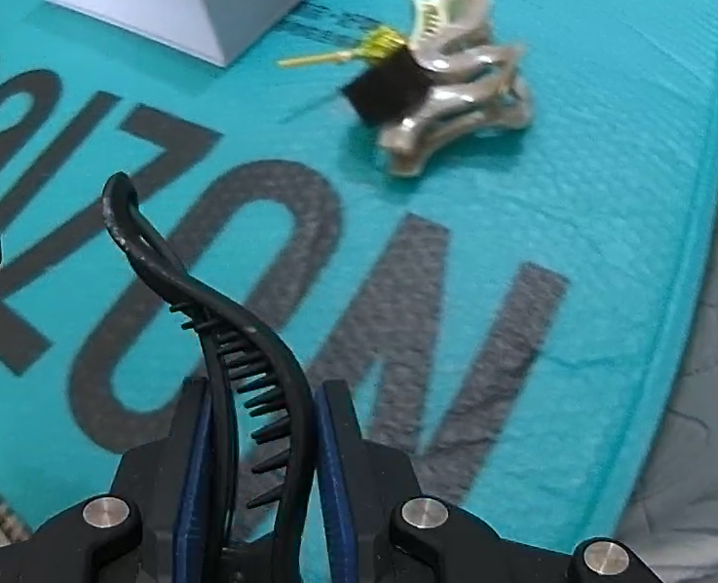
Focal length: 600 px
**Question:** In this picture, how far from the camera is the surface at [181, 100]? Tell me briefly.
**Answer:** Looks like 33.8 centimeters.

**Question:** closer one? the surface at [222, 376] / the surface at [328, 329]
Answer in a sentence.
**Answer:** It looks like the surface at [222, 376] is nearer.

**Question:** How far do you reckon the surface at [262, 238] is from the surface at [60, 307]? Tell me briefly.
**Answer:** 11.0 centimeters

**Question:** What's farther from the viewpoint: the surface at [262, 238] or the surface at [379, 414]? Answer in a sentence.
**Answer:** My answer is the surface at [262, 238].

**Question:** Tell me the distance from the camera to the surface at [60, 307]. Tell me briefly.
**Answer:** About 27.9 centimeters from the camera.

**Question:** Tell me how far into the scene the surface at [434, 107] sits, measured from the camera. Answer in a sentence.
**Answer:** I'd say 27.7 centimeters.

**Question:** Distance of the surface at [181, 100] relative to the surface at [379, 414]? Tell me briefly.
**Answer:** ~22.3 centimeters

